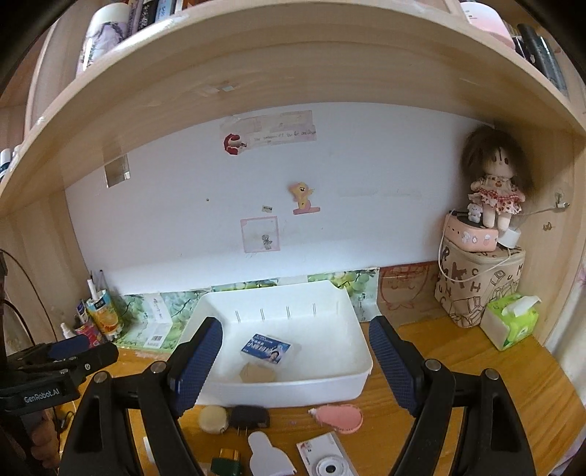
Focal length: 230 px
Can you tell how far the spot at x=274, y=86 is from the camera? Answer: About 305 millimeters
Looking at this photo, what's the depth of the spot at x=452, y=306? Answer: About 415 millimeters
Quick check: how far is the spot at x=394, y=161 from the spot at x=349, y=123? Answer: About 114 millimeters
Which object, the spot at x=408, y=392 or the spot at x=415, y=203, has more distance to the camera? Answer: The spot at x=415, y=203
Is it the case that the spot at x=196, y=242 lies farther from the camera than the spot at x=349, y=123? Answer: Yes
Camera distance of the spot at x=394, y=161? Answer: About 380 millimeters
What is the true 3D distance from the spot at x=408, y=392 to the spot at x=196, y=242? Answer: About 461 millimeters
